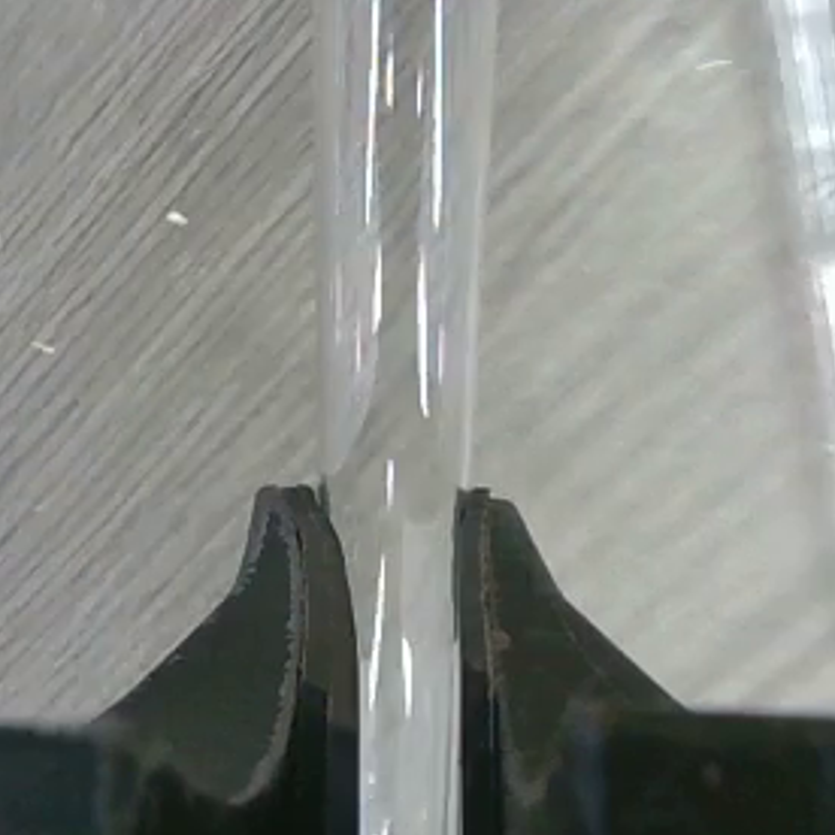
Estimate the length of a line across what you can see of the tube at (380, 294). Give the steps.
Actual size ≈ 2.7 cm
Edge pixels: (322, 294), (476, 294)
Apparent size = 476 − 322 = 154 px
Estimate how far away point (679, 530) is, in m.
0.226
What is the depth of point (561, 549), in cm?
22.7
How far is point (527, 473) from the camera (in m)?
0.221
